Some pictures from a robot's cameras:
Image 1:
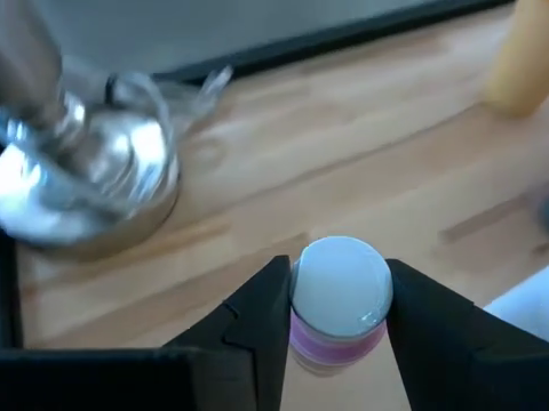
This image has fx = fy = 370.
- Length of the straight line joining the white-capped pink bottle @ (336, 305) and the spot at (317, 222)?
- 20.5 centimeters
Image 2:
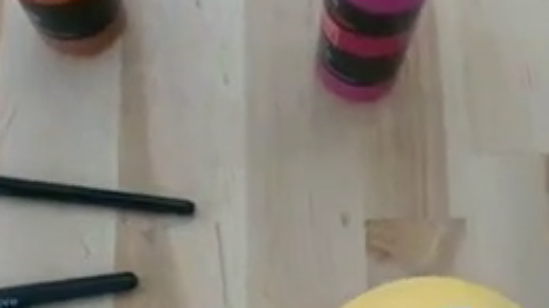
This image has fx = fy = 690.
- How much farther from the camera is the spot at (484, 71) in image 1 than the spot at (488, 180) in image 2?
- 11.9 centimeters
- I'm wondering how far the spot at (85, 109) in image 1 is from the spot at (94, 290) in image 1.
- 12.5 centimeters
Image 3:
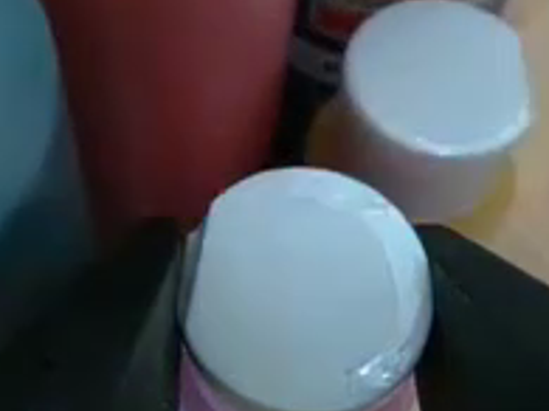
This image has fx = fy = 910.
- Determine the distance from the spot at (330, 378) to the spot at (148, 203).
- 5.2 centimeters
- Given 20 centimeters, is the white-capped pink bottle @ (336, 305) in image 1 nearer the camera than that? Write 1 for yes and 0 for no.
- 1
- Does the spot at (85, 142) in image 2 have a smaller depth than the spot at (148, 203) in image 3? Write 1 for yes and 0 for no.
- 0
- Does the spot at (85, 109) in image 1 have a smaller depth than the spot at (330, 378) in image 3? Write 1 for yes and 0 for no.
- 0
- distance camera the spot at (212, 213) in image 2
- 25.7 centimeters
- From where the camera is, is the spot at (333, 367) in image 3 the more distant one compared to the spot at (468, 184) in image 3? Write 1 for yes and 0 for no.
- 0
